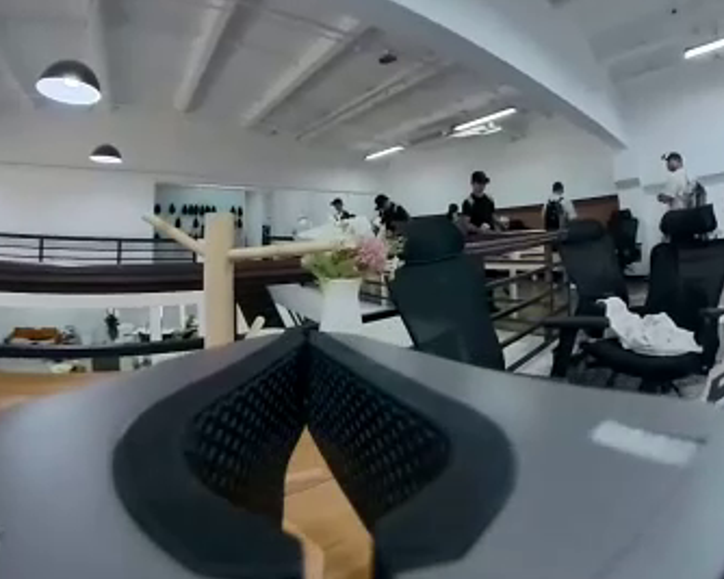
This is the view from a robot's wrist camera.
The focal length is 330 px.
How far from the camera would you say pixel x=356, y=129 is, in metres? 6.208m
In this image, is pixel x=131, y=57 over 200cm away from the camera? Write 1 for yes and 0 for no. 1
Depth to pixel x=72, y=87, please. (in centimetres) 143.9cm
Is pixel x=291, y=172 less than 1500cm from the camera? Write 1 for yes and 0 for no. 1
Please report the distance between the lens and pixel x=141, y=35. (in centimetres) 256.9cm
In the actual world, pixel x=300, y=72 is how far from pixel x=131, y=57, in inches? 98.9in
